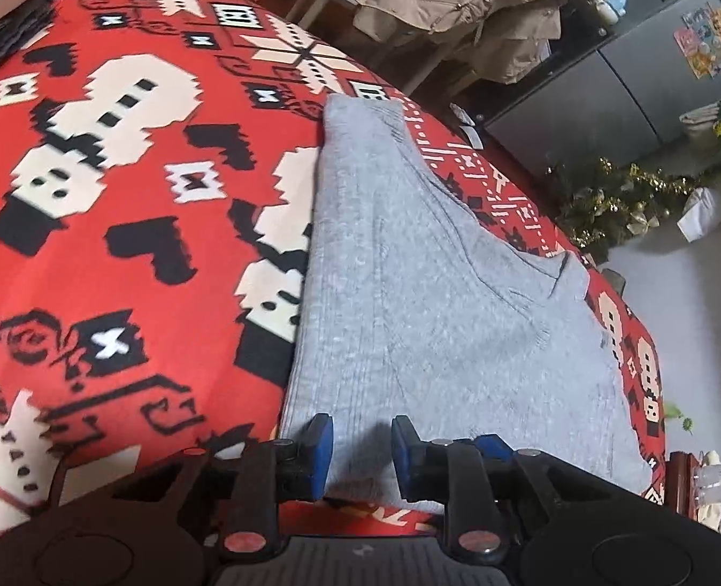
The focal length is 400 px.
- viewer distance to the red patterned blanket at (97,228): 145mm
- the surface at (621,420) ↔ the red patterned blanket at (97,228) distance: 462mm
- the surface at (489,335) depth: 241mm
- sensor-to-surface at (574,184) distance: 1359mm
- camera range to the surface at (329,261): 192mm
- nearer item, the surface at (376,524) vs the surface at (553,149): the surface at (376,524)
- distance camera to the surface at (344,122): 229mm
